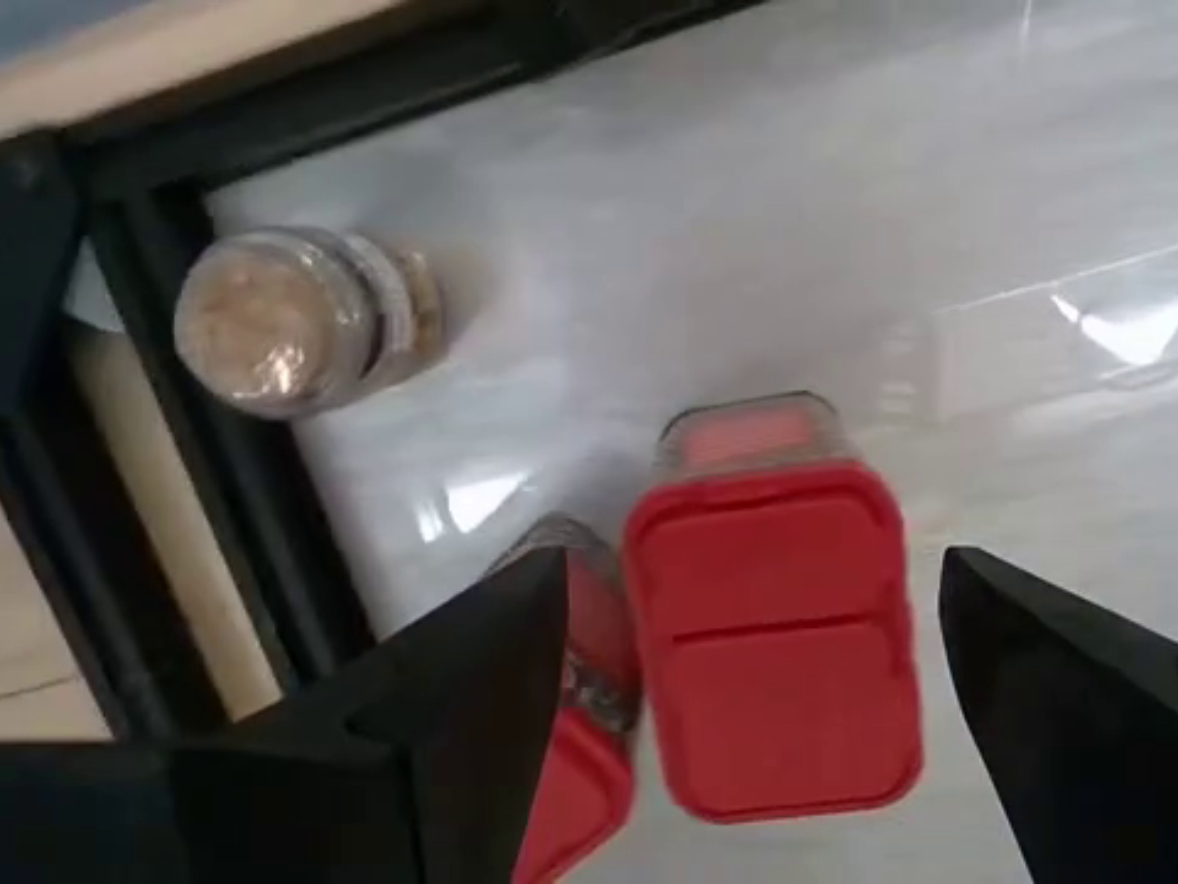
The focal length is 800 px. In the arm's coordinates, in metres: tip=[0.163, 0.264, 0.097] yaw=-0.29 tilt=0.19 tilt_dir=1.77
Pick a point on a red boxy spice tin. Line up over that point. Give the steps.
Red boxy spice tin: at (764, 531)
Going straight down, the gripper lands at: (764, 535)
Error right in the picture ≈ 0.000 m
Error up in the picture ≈ 0.001 m
Picture right, in the arm's axes = (cos(yaw), sin(yaw)) = (cos(-0.29), sin(-0.29)) = (0.958, -0.286)
Picture up, in the arm's axes = (-sin(yaw), cos(yaw)) = (0.286, 0.958)
Move = error right × picture right + error up × picture up = 0.000 × (0.958, -0.286) + 0.001 × (0.286, 0.958) = (0.000, 0.001) m
Target = tip + move = (0.163, 0.264) + (0.000, 0.001) = (0.163, 0.265) m
Distance to move = √(0.000² + 0.001²) = 0.001 m
Lined up already (within 0.02 m)? 0.001 < 0.02, so yes
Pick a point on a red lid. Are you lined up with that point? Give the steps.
Red lid: at (582, 784)
Going straight down, the gripper lands at: (764, 535)
Error right in the picture ≈ -0.032 m
Error up in the picture ≈ -0.047 m
Picture right, in the arm's axes = (cos(yaw), sin(yaw)) = (cos(-0.29), sin(-0.29)) = (0.958, -0.286)
Picture up, in the arm's axes = (-sin(yaw), cos(yaw)) = (0.286, 0.958)
Move = error right × picture right + error up × picture up = -0.032 × (0.958, -0.286) + (-0.047) × (0.286, 0.958) = (-0.044, -0.036) m
Target = tip + move = (0.163, 0.264) + (-0.044, -0.036) = (0.119, 0.228) m
Distance to move = √((-0.044)² + (-0.036)²) = 0.057 m
Lined up (within 0.02 m)? 0.057 ≥ 0.02, so no
